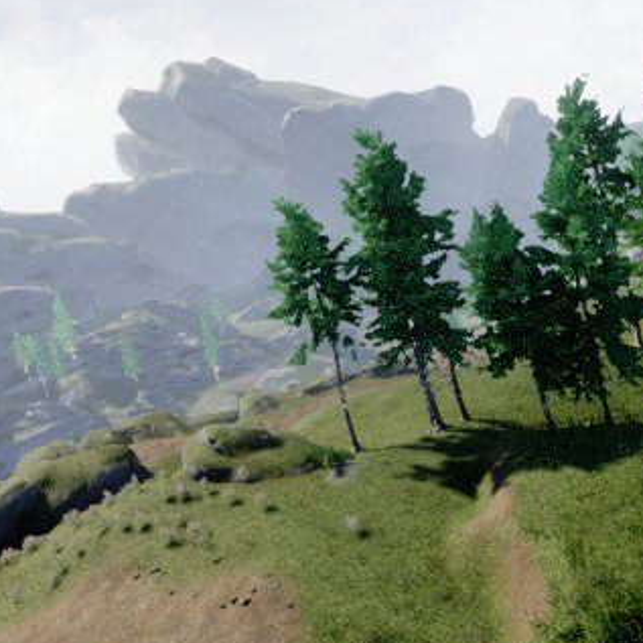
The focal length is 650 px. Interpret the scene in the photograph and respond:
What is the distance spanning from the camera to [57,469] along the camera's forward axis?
1391 inches

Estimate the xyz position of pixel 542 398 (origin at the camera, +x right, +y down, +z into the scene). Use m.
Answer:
(8.12, 2.74, 27.04)

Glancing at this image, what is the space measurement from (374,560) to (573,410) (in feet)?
42.3

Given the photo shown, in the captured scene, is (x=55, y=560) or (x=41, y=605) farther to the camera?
(x=55, y=560)

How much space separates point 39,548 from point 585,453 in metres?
24.9

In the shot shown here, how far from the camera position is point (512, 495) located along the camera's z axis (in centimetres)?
2283

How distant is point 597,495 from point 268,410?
48211mm

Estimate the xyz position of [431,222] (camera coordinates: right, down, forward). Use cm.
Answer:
(435, -424, 2777)

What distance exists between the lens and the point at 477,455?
2742 centimetres

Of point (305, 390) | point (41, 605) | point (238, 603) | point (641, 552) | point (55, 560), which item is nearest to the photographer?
point (641, 552)

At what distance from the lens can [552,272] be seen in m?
25.8

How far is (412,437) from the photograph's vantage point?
31673mm

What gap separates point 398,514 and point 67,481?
18.8 m

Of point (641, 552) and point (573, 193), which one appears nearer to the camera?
point (641, 552)

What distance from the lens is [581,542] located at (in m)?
18.7

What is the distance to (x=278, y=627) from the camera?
821 inches

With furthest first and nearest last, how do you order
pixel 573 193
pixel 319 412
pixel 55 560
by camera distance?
1. pixel 319 412
2. pixel 55 560
3. pixel 573 193

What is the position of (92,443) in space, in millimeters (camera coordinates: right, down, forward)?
(-22180, 11559, 61350)

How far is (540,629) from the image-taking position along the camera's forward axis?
17.9 metres

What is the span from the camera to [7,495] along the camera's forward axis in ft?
112

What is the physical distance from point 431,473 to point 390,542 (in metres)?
4.42

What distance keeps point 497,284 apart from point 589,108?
13303 mm

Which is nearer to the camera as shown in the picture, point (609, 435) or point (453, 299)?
point (609, 435)
